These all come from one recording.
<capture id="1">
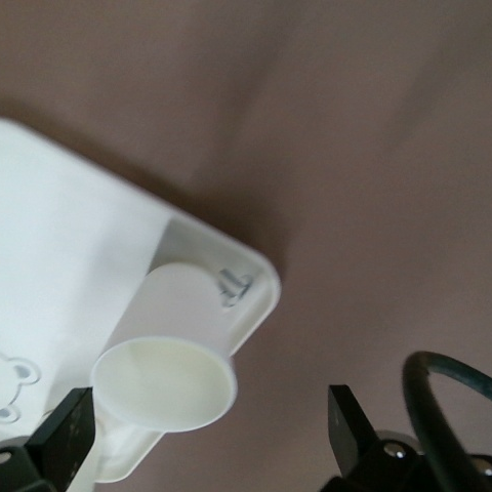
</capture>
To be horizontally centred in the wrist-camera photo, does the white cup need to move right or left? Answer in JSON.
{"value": "right"}

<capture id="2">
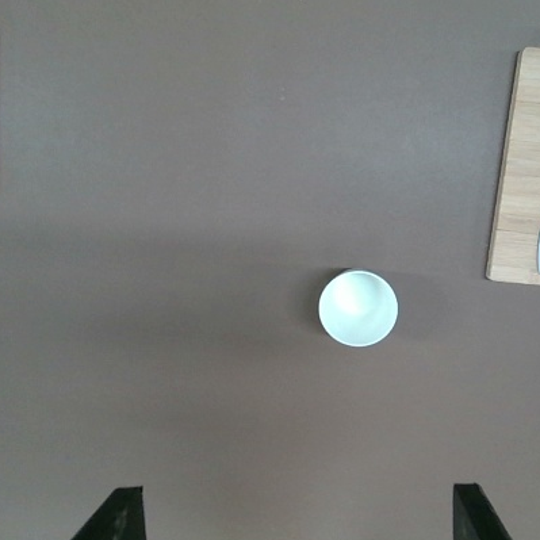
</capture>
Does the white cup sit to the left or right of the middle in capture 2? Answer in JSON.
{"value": "right"}

